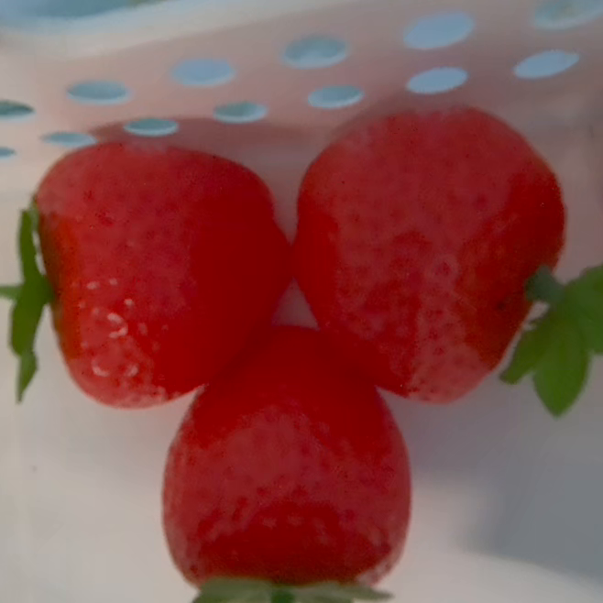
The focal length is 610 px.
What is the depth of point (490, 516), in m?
0.115
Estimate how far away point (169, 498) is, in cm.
10.7
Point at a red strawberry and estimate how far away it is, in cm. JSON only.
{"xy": [385, 222], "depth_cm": 9.8}
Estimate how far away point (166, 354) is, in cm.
10.4
